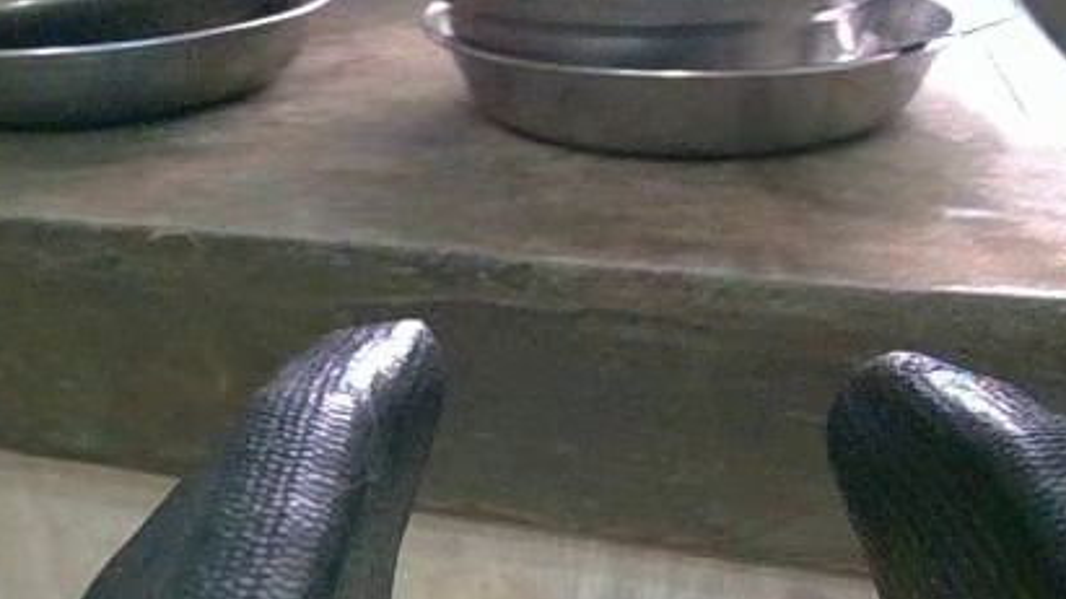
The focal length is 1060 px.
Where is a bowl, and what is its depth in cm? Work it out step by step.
Pixel: (185, 45)
Endpoints: (87, 2), (104, 122)
Span in the image = √((104 - 87)² + (122 - 2)²) = 121 px
Physical span ≈ 3.8 cm
Depth = focal length · physical span / span in the image = 1060 · 3.8 / 121 = 33.3 cm
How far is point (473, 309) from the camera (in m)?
0.25
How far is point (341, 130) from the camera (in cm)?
33.4
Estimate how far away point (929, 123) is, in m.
0.32
